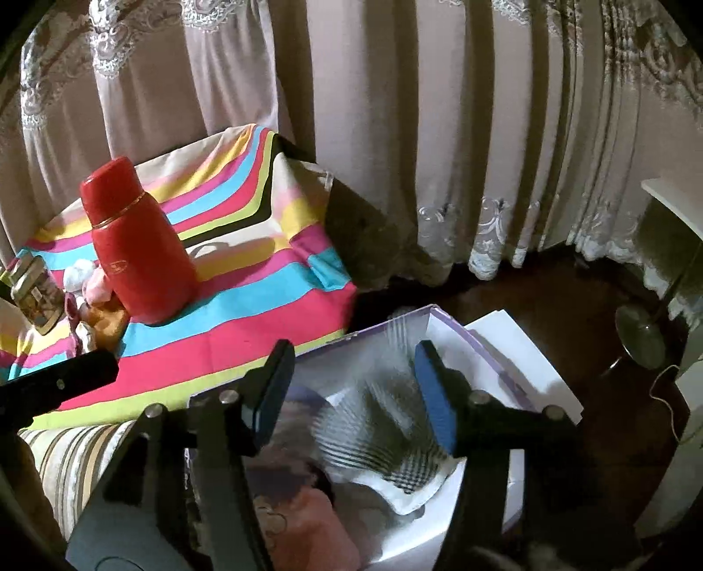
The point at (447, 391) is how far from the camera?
About 0.082m
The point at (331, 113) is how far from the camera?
About 0.566m
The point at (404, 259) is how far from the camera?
About 0.969m
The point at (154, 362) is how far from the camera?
About 0.268m
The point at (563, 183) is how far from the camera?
About 0.864m
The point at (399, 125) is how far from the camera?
About 0.626m
